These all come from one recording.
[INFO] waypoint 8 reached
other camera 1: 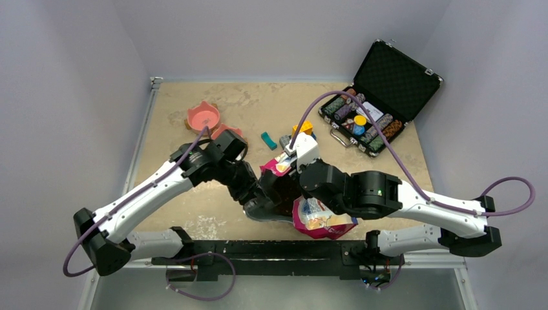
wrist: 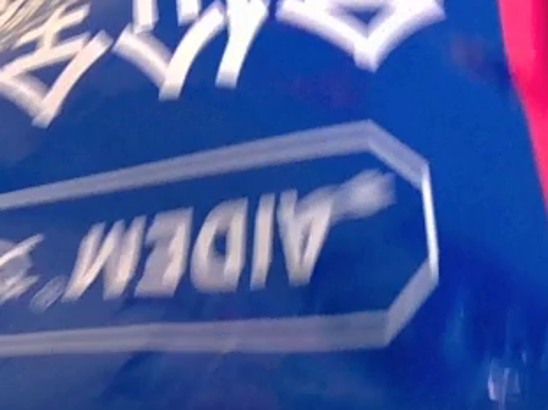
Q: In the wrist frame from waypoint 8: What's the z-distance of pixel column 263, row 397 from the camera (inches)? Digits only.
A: 3.3
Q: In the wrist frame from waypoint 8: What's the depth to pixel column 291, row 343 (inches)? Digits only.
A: 3.4
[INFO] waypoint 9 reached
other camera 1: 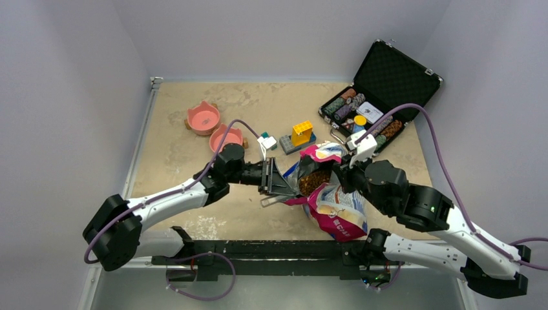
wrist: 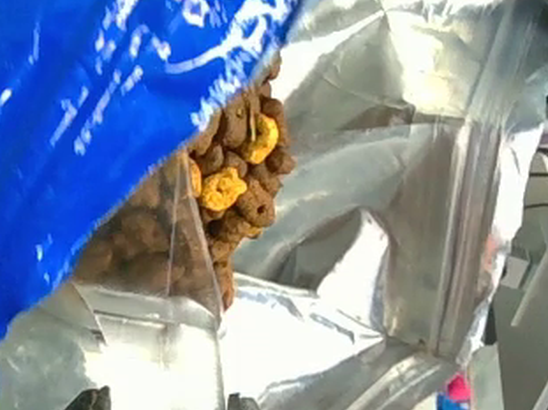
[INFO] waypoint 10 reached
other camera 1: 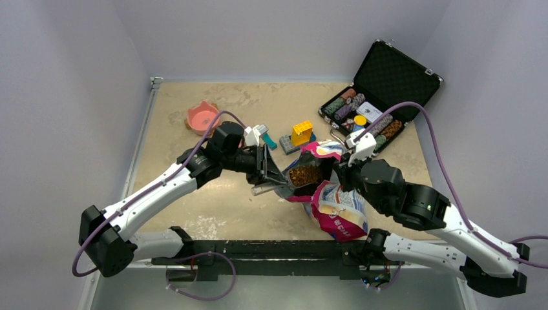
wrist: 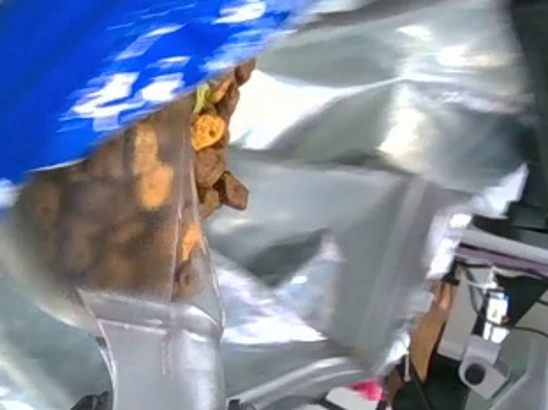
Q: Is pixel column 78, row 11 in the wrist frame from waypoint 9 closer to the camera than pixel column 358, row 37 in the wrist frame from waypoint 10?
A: Yes
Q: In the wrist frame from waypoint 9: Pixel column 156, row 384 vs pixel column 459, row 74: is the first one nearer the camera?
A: Yes
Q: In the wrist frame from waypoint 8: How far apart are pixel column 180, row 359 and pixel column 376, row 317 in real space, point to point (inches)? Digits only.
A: 0.9
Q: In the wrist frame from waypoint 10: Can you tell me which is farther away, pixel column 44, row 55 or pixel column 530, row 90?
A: pixel column 530, row 90
